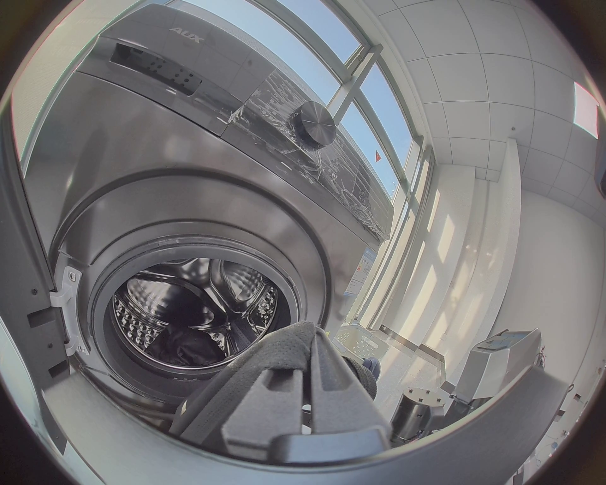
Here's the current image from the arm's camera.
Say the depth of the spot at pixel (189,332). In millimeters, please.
334mm.
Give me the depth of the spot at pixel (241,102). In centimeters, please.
12.2cm.
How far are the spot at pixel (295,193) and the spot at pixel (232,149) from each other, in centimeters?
8.8cm.
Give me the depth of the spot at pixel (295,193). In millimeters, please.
195mm.
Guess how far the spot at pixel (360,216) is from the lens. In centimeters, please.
27.5cm.
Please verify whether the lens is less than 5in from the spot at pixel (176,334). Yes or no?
No.
